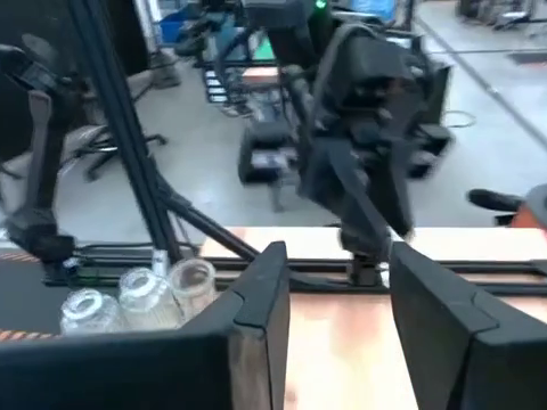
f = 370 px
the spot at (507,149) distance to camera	102 in
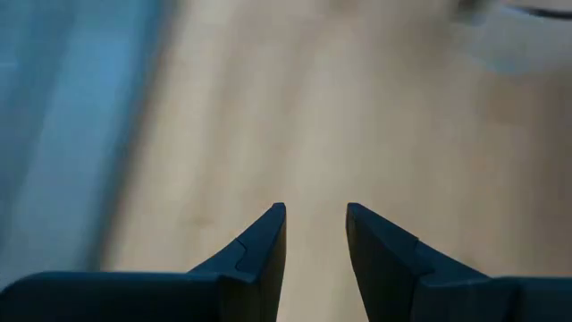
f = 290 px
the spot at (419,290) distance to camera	2 in
